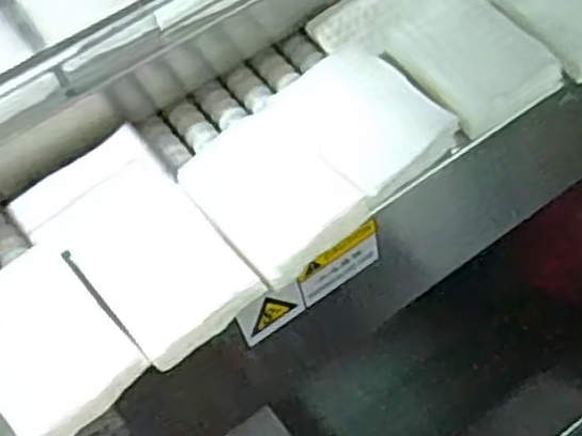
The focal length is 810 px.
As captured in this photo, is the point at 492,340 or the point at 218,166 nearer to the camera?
the point at 218,166

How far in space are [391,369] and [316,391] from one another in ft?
0.429

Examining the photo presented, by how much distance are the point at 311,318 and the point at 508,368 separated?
0.325 metres

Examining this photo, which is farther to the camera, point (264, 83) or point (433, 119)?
point (264, 83)

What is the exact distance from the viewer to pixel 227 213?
1.576ft

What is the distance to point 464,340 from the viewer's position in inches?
49.15

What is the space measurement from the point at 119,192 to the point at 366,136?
7.31 inches

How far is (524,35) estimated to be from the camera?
1.642 feet

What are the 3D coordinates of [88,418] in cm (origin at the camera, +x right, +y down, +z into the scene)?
(-10.6, 10.6, 42.8)

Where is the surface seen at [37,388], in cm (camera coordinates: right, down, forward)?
(-13.2, 9.0, 43.0)

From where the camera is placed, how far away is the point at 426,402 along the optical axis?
128.6 cm

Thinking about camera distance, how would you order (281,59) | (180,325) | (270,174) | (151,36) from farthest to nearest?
(281,59) → (151,36) → (270,174) → (180,325)

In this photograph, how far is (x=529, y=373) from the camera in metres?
1.217

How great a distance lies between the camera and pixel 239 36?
65.1cm

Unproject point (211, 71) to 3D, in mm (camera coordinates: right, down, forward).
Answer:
(-62, -115, 659)

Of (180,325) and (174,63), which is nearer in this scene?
(180,325)

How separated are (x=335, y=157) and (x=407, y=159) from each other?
0.138 ft

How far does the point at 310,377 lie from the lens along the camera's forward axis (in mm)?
1324

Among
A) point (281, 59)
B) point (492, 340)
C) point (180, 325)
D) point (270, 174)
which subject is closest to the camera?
point (180, 325)

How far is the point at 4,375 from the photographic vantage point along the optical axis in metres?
0.434

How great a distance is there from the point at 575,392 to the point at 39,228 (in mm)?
902

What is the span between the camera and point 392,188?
475 millimetres

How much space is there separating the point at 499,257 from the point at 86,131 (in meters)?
0.733
